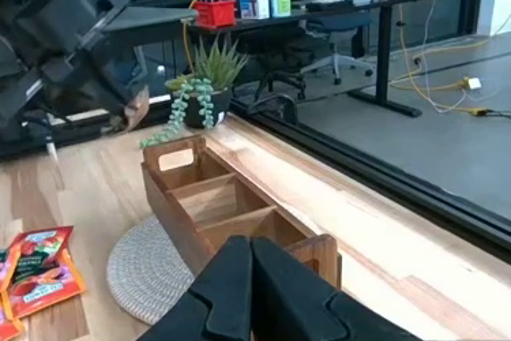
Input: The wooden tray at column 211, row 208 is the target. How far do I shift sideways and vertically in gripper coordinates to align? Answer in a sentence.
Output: To line the gripper up with the wooden tray at column 211, row 208 in its own frame, it should move 1.3 centimetres to the left and 11.8 centimetres down.
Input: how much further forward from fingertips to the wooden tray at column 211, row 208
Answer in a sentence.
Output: To be level with the wooden tray at column 211, row 208, the gripper must still advance 28.4 centimetres.
